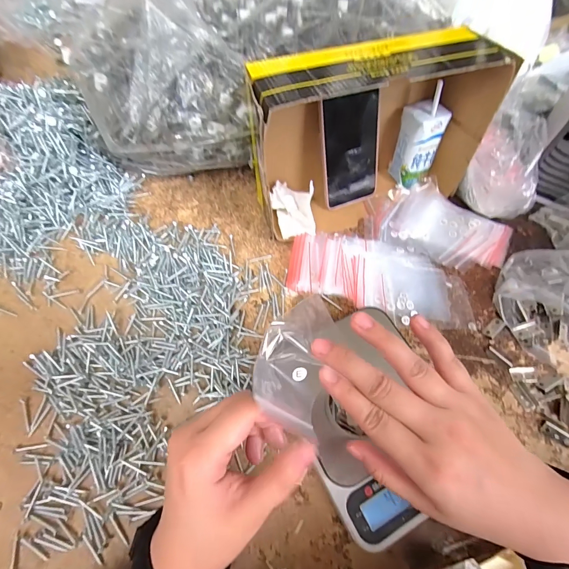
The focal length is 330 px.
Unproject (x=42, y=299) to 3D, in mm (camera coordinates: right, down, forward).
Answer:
(-293, 18, 406)

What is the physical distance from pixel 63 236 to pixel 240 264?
24.2cm

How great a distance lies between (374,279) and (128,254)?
12.42 inches

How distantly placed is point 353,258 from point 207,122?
24.2cm

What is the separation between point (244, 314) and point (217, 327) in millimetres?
37

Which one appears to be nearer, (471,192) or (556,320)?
(556,320)

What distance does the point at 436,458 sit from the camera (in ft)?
0.607

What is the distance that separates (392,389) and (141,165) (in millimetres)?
465

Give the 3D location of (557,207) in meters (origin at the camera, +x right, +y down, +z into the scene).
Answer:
(0.398, -0.112, 0.488)

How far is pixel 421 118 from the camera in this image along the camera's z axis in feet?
1.382

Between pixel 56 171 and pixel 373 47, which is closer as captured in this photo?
pixel 373 47

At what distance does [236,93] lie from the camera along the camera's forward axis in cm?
37.7

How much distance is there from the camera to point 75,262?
1.424ft

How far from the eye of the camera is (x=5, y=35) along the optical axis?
2.116 ft

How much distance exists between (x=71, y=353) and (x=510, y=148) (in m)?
0.578

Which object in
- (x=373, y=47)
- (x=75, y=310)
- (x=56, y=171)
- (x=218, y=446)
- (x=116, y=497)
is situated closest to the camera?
(x=218, y=446)

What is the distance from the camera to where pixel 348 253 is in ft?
1.391

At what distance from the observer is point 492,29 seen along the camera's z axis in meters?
0.569

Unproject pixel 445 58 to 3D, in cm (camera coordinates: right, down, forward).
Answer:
(16.1, -22.7, 33.6)

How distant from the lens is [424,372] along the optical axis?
0.198 m

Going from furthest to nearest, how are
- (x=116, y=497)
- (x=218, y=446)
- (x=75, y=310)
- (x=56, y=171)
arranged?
(x=56, y=171) > (x=75, y=310) > (x=116, y=497) > (x=218, y=446)

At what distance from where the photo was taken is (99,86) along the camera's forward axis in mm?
425

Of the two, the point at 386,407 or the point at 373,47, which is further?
the point at 373,47
